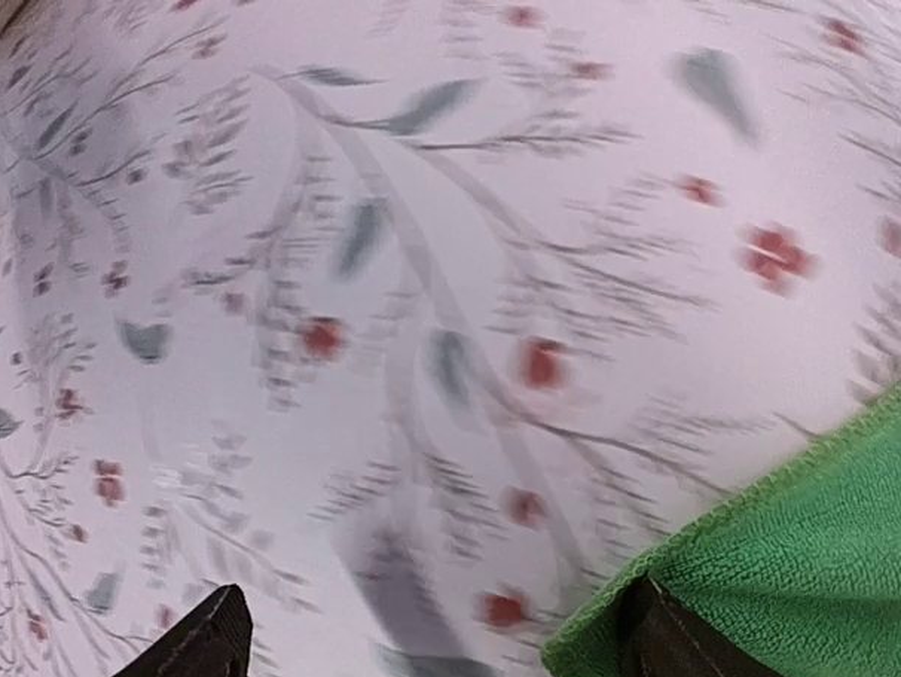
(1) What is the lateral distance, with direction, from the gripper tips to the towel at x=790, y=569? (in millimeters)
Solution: 73 millimeters right, approximately.
